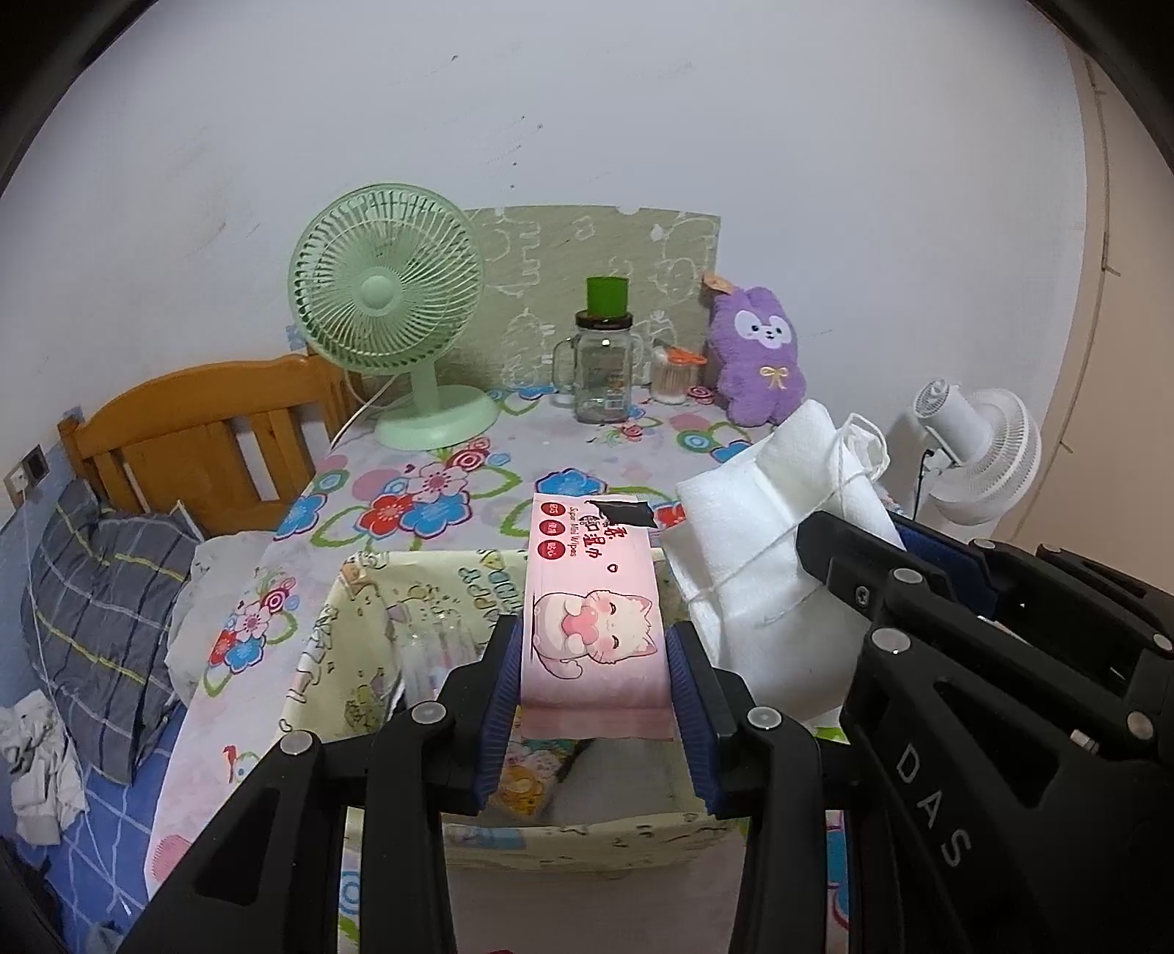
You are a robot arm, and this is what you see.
the pink wipes pack at (593, 630) to the white cloth at (768, 624) straight line (millimeters) = 50
estimated width of the pink wipes pack (millimeters) = 38
